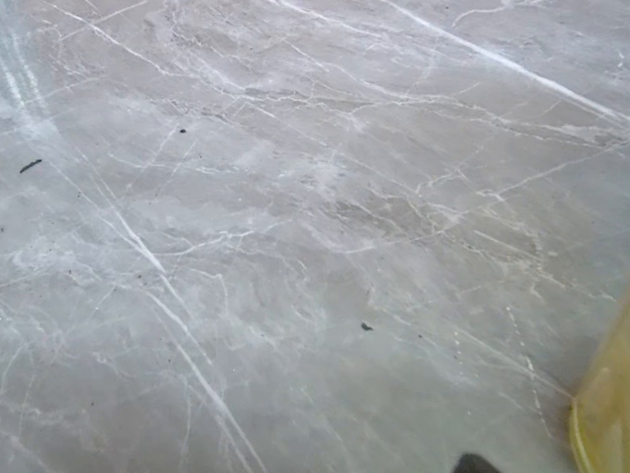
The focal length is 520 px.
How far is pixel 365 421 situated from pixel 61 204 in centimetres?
15.3

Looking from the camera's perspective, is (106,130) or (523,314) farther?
(106,130)

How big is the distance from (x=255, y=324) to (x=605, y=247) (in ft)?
0.42

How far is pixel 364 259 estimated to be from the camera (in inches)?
8.25

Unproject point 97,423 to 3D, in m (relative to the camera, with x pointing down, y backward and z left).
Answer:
(0.059, -0.167, 0.073)

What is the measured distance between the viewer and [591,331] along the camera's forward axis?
197 millimetres

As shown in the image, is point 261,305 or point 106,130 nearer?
point 261,305

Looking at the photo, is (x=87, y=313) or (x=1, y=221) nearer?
(x=87, y=313)

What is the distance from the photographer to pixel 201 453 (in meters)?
0.16

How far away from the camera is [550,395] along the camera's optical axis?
0.602 feet

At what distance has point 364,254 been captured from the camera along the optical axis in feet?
0.69

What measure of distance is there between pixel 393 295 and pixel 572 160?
3.96 inches

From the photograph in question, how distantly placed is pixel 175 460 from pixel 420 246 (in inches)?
4.55

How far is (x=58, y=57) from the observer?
0.946ft

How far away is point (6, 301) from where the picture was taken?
191 millimetres

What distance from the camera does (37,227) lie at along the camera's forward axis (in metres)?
0.21

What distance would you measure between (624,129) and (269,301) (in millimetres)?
170

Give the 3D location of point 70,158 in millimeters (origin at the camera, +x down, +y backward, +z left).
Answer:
(-36, -238, 122)

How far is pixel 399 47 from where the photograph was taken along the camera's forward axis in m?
0.29

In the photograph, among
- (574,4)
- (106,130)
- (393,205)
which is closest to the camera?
(393,205)

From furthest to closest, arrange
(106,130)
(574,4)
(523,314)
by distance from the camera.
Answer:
(574,4), (106,130), (523,314)

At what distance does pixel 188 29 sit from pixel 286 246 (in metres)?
0.17

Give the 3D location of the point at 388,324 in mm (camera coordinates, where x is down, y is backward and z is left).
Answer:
(28, -194, -23)
